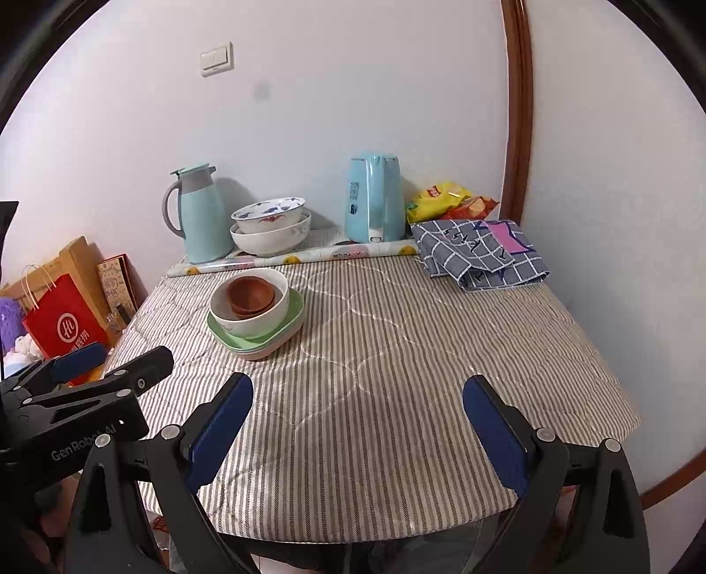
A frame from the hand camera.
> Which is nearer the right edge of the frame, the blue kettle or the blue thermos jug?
the blue kettle
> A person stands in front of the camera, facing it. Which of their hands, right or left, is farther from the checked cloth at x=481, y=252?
right
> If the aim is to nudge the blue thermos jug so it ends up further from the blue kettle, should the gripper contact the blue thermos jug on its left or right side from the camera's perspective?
right
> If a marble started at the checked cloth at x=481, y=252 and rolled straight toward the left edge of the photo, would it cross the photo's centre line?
yes
